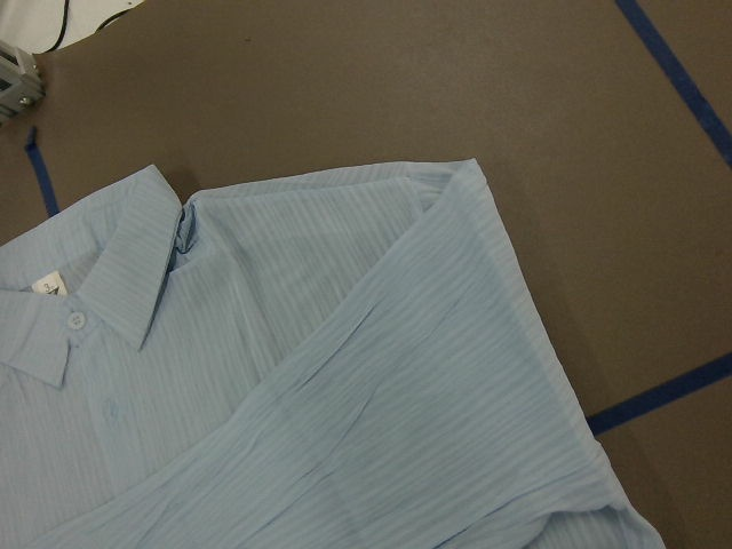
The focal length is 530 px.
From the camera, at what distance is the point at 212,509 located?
32.1cm

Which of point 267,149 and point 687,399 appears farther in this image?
point 267,149

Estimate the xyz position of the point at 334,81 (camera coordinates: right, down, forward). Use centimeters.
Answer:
(-2.2, -12.6, 34.9)

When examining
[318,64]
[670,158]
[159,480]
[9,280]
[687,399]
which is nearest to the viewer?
[687,399]

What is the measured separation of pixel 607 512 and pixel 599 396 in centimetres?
5.8

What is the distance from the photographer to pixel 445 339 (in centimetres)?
30.1

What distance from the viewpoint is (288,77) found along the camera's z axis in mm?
358

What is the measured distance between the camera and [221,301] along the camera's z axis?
343 millimetres

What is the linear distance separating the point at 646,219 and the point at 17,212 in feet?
1.405

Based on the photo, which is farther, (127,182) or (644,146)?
(127,182)

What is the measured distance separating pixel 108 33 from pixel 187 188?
0.484 ft

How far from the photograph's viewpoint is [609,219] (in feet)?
0.965

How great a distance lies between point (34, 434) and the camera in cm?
36.1

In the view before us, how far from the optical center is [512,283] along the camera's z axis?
0.948 feet

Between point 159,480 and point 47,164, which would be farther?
point 47,164

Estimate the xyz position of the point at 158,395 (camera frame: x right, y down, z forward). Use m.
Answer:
(-0.136, 0.079, 0.343)

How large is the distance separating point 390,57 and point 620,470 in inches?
10.90

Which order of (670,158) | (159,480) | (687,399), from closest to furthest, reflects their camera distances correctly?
(687,399) → (670,158) → (159,480)

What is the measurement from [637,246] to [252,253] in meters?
0.229

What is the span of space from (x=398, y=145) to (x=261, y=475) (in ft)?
0.715

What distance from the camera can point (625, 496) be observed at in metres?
0.261

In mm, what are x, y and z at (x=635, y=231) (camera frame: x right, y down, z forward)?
(147, -23, 290)

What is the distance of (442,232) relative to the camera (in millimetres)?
311
